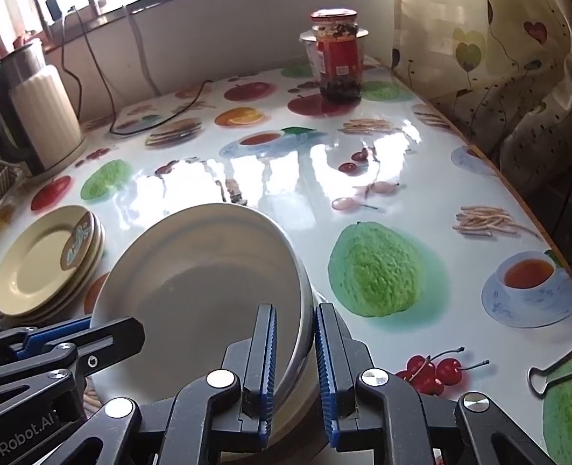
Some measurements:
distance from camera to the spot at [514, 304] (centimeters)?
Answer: About 19.5 cm.
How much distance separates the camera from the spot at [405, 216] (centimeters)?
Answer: About 27.5 cm.
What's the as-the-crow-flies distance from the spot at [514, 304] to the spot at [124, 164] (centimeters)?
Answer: About 49.1 cm.
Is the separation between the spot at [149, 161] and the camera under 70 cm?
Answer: Yes.
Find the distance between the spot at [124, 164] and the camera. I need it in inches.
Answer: About 17.1 in.
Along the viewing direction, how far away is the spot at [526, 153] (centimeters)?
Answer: About 44.1 cm.
